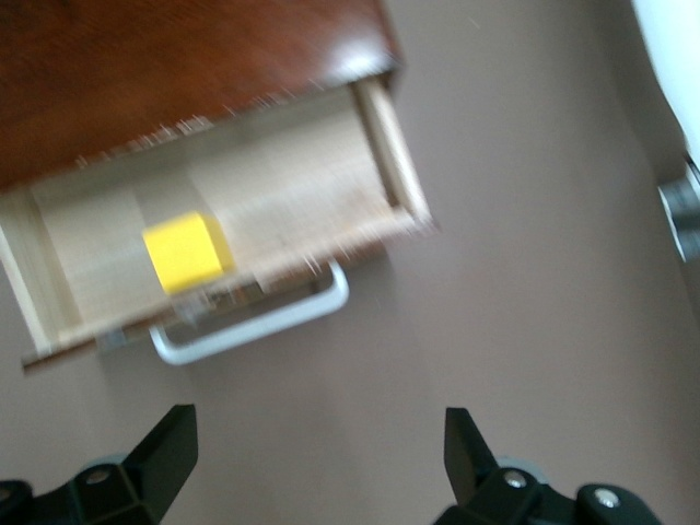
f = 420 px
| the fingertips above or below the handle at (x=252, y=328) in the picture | below |
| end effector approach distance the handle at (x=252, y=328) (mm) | 179 |
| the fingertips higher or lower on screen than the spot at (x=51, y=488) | higher |
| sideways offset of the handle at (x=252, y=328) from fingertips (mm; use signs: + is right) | -69 |
